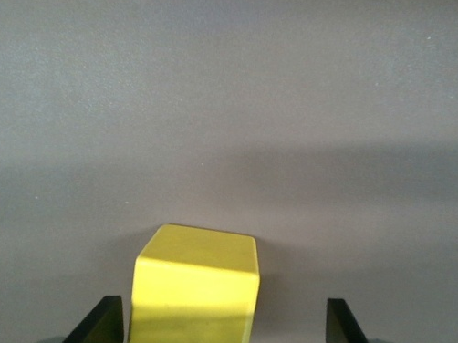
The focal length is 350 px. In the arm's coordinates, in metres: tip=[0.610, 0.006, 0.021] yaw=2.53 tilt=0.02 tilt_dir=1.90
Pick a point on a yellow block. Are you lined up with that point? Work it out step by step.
Yellow block: at (196, 309)
Where the gripper would land: (228, 307)
Gap right in the picture ≈ -0.011 m
Gap up in the picture ≈ 0.009 m
Picture right, in the arm's axes = (cos(yaw), sin(yaw)) = (cos(2.53), sin(2.53)) = (-0.819, 0.574)
Picture up, in the arm's axes = (-sin(yaw), cos(yaw)) = (-0.574, -0.819)
Move = gap right × picture right + gap up × picture up = -0.011 × (-0.819, 0.574) + 0.009 × (-0.574, -0.819) = (0.004, -0.014) m
Target = tip + move = (0.610, 0.006) + (0.004, -0.014) = (0.614, -0.008) m
Distance to move = √(0.004² + (-0.014)²) = 0.015 m
Lined up (within 0.02 m)? 0.015 < 0.02, so yes
